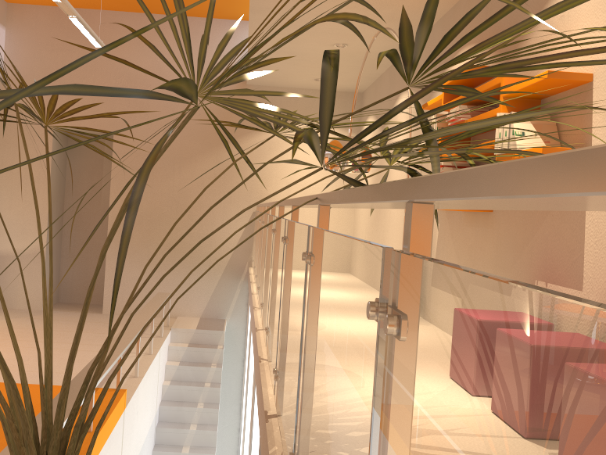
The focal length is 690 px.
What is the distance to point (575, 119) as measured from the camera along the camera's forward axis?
137 inches

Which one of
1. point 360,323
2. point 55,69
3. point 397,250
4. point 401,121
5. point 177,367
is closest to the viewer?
point 397,250

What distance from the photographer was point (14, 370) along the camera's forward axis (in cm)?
633

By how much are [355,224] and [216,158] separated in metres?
2.18

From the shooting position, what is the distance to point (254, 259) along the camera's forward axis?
8.07 m

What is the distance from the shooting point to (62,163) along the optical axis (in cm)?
1021

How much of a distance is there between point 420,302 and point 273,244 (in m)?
3.10

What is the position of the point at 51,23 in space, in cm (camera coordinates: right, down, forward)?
(-353, -288, 957)

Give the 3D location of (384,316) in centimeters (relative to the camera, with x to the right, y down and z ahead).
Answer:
(10, 11, 89)

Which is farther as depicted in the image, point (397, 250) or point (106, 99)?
point (106, 99)

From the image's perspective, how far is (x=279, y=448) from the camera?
2.48 metres

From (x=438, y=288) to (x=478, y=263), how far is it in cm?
425

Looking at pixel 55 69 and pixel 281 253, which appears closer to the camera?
pixel 281 253

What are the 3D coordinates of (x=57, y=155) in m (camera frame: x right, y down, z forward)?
(-3.58, -1.04, 9.93)

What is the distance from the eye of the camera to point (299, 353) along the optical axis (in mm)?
1899

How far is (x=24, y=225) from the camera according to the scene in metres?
9.62

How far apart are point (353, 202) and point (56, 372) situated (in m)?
5.77

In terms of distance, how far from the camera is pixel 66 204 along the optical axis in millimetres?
10493

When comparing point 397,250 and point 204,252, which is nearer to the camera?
point 397,250

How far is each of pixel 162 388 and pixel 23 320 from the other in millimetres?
2107

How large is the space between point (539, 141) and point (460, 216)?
5.32ft

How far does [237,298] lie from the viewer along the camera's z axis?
390 inches

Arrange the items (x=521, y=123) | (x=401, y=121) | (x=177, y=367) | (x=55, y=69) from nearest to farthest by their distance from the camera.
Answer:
(x=521, y=123), (x=401, y=121), (x=177, y=367), (x=55, y=69)
